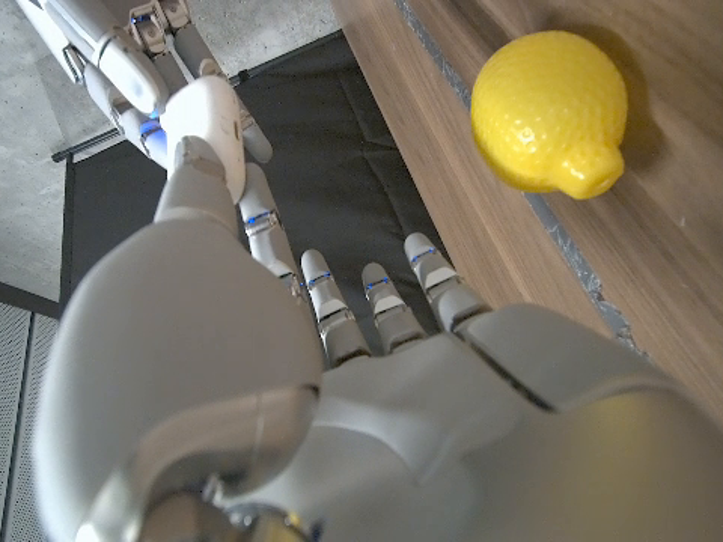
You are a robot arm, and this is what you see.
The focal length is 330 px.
The direct distance between the lemon at (550, 112) and the spot at pixel (699, 220) works out to 7.1 cm.
The direct distance between the spot at pixel (446, 197) and the spot at pixel (20, 21) works out to 91.3 cm.
The direct distance between the spot at pixel (59, 113) and the spot at pixel (536, 179) works out to 108.8 cm.
The direct distance between the spot at pixel (29, 214) and the spot at pixel (681, 220) works out to 143.6 cm.
In this image, the depth of the lemon at (550, 112) is roughly 15.2 cm.
Seen from the camera, of the spot at pixel (536, 179) and the spot at pixel (20, 21) the further one is the spot at pixel (20, 21).
